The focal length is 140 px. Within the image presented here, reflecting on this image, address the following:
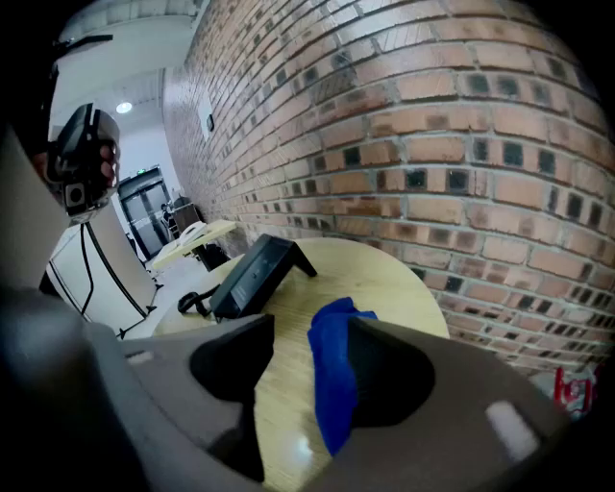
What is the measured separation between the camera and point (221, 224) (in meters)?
1.074

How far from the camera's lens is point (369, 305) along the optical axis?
0.215 m

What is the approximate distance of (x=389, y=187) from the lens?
11.20 inches

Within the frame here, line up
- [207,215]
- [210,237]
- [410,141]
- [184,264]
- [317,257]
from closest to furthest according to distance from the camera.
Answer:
[410,141]
[317,257]
[210,237]
[207,215]
[184,264]

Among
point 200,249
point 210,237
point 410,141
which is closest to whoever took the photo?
point 410,141

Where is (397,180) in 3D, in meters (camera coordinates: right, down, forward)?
(0.190, -0.137, 0.265)

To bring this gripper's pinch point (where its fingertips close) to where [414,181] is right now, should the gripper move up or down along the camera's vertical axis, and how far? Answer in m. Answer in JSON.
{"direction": "up", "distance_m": 0.182}

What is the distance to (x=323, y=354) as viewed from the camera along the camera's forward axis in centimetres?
15.3

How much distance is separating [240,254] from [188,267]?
1.772 metres

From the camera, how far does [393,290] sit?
226mm

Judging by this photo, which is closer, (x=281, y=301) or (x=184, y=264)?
(x=281, y=301)

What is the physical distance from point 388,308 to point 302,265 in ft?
0.555

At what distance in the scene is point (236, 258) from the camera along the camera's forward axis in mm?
471

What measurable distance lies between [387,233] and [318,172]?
0.254 metres

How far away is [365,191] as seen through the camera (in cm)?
32.7

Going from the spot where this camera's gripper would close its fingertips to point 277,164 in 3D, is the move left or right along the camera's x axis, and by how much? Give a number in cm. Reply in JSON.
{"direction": "left", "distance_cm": 10.5}

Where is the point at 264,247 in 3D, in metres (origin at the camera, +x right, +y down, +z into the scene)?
(-0.086, 0.005, 0.280)

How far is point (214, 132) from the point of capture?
2.206 feet

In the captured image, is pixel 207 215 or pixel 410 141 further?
pixel 207 215

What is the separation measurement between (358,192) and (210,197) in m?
1.578

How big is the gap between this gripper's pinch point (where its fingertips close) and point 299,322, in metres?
0.134

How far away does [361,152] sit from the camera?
0.931ft

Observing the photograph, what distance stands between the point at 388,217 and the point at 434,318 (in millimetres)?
237

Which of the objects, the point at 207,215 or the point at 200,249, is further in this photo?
the point at 207,215

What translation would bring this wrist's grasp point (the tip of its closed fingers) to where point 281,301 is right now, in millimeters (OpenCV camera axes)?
(-46, 57, 162)

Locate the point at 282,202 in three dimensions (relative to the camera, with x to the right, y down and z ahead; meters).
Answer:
(-0.101, -0.171, 0.566)

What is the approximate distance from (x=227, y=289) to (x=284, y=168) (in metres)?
0.417
